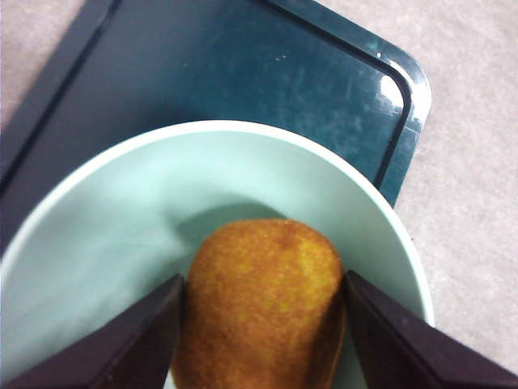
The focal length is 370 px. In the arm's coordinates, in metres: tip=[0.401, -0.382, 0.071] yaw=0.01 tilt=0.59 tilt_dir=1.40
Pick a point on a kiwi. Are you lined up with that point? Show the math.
Kiwi: pixel (259, 305)
Going straight down, the gripper lands at: (268, 283)
Offset right in the image ≈ -0.005 m
Offset up in the image ≈ -0.006 m
Image right, in the arm's axes = (cos(yaw), sin(yaw)) = (cos(0.01), sin(0.01)) = (1.000, 0.010)
Image up, in the arm's axes = (-sin(yaw), cos(yaw)) = (-0.010, 1.000)
Move = offset right × image right + offset up × image up = -0.005 × (1.000, 0.010) + (-0.006) × (-0.010, 1.000) = (-0.005, -0.006) m
Goal = tip + move = (0.401, -0.382) + (-0.005, -0.006) = (0.396, -0.388) m
Length of the move = √((-0.005)² + (-0.006)²) = 0.008 m
Lined up (within 0.02 m)? 0.008 < 0.02, so yes
